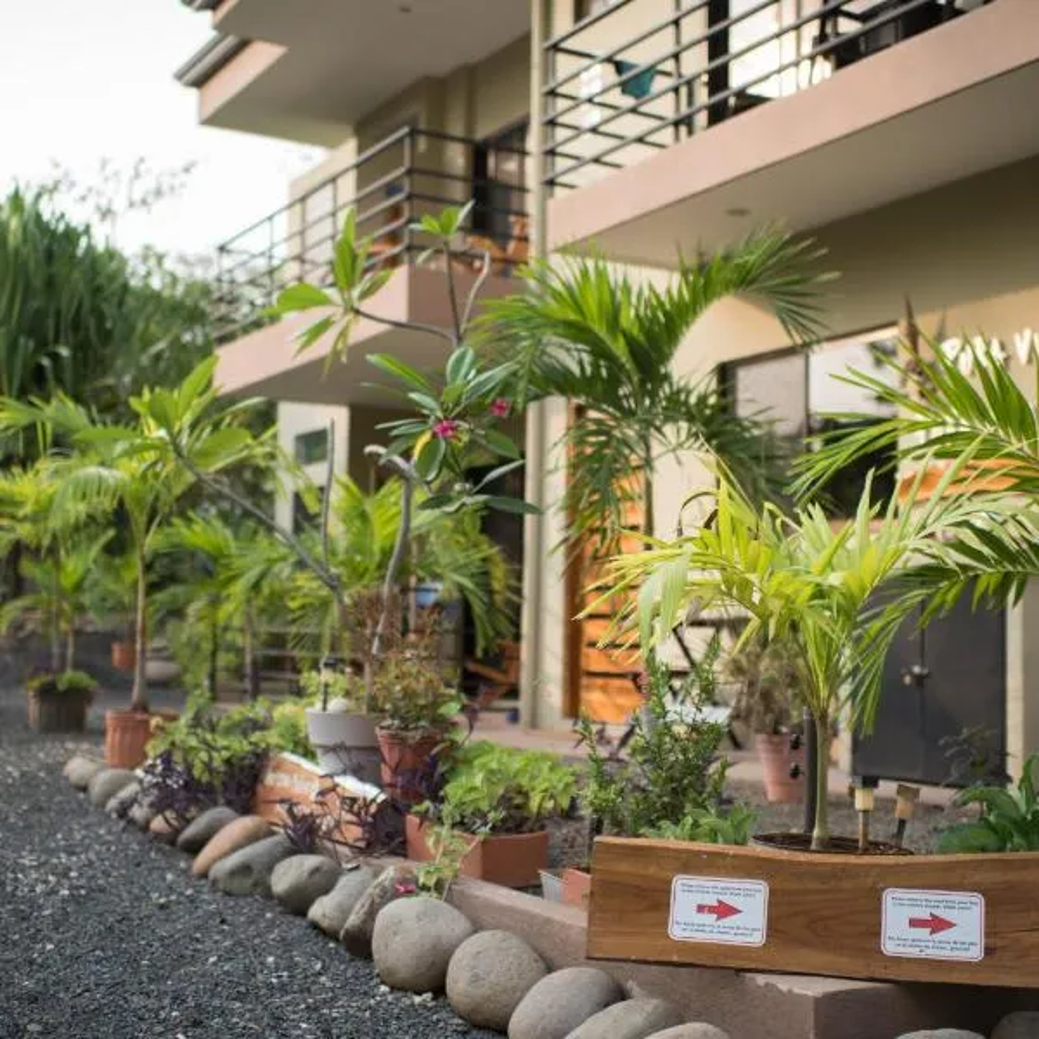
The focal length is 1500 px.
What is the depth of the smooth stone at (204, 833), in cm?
670.7
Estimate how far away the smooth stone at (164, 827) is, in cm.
707.0
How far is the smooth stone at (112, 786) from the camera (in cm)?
831.2
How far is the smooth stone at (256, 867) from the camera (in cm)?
593.8
